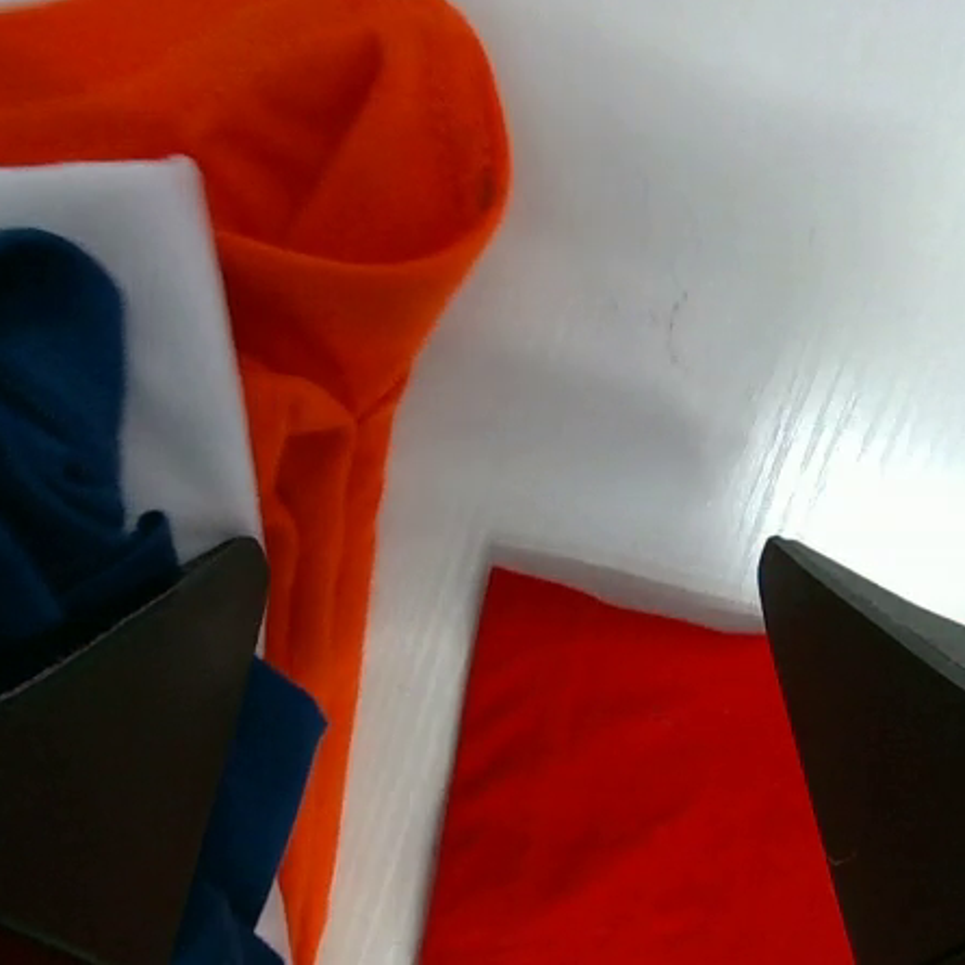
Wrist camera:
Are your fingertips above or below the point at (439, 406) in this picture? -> below
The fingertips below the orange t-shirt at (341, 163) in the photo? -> yes
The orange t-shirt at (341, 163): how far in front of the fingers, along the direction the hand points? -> 5 cm
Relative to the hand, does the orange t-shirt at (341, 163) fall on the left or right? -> left
